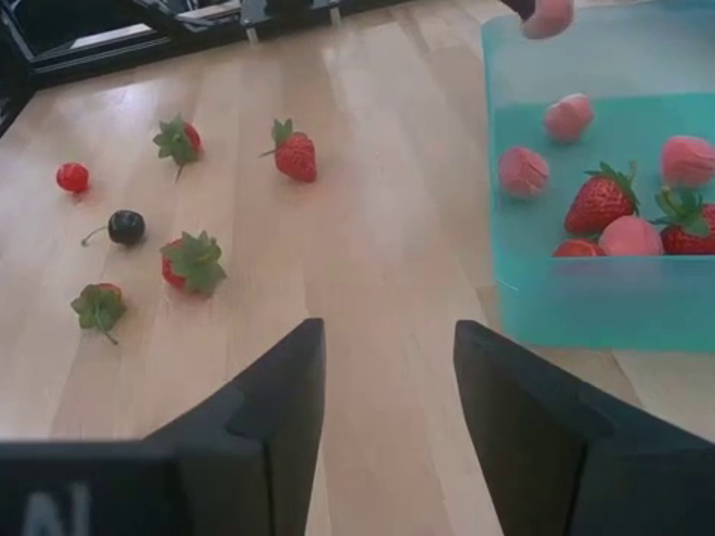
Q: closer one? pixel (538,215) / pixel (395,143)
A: Pixel (538,215).
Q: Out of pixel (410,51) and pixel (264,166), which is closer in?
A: Pixel (264,166).
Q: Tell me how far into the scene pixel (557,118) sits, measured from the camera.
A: Close to 34.2 centimetres.
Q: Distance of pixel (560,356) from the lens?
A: Around 23.3 centimetres.
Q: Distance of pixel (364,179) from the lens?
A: That's 36.1 centimetres.
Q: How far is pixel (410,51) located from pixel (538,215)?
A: About 29.2 centimetres, straight-line.
